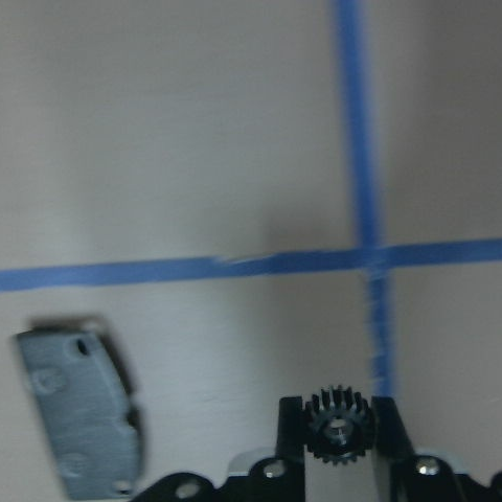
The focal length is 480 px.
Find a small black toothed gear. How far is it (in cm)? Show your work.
Position in the image: (339, 415)
Opposite edges: (339, 386), (339, 462)
Apparent size = 462 − 386 = 76 px
Actual size ≈ 2.2 cm
Depth = focal length × actual size ÷ apparent size = 480 × 2.2 ÷ 76 = 13.9 cm
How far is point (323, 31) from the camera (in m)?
0.175
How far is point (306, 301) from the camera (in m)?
0.209
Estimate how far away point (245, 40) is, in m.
0.176
